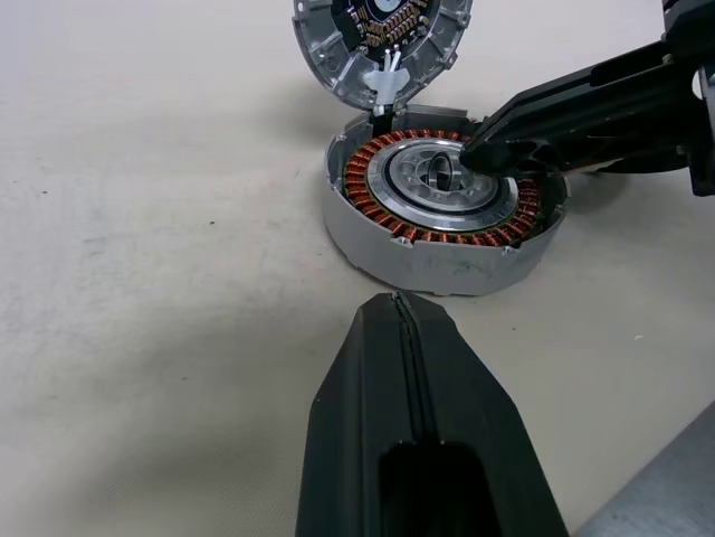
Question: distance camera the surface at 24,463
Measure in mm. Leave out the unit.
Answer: 115

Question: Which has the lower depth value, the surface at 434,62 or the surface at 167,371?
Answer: surface at 167,371

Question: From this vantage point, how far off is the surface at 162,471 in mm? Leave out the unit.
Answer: 115

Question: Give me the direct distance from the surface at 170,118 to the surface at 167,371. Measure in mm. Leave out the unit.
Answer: 153

